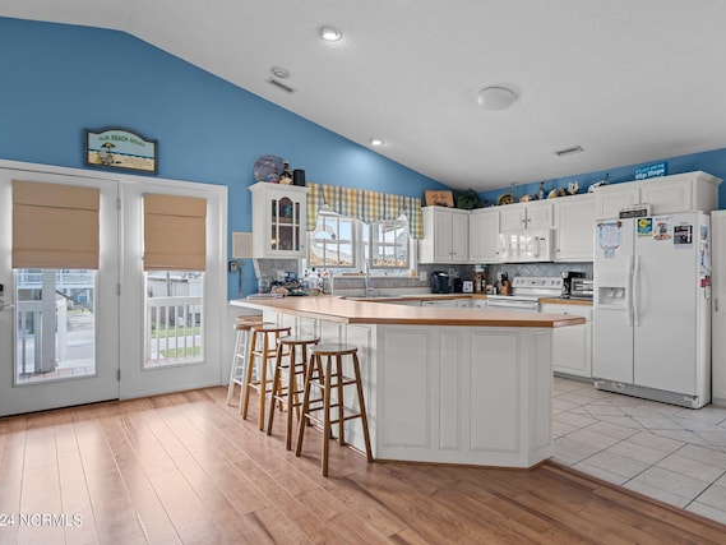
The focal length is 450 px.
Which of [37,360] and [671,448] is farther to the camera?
[37,360]

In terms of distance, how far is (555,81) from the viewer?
3.68 m

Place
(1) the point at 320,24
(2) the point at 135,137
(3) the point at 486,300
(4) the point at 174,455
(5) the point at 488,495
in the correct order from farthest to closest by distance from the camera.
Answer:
(3) the point at 486,300 → (2) the point at 135,137 → (1) the point at 320,24 → (4) the point at 174,455 → (5) the point at 488,495

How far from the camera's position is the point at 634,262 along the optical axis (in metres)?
4.21

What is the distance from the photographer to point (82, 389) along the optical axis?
13.4 ft

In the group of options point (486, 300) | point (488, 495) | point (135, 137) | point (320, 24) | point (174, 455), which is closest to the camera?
point (488, 495)

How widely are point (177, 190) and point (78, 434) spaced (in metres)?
2.30

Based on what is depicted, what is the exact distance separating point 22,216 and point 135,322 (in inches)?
49.3

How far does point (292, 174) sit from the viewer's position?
502 centimetres

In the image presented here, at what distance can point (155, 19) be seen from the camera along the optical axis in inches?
156

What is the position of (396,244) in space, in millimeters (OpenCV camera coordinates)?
(465, -389, 6246)

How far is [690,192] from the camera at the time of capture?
4039 millimetres

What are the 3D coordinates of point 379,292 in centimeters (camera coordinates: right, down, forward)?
(22, 27, 589)

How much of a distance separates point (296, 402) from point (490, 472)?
58.0 inches

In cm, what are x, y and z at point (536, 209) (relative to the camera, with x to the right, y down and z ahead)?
(217, -78, 557)

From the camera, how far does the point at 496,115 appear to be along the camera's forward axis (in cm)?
440

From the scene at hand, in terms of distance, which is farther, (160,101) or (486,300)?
(486,300)

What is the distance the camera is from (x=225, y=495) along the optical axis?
95.0 inches

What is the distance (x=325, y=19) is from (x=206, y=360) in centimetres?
336

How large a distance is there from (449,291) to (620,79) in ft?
11.5

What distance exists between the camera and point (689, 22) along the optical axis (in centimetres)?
283

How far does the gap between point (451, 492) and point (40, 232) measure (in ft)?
12.4
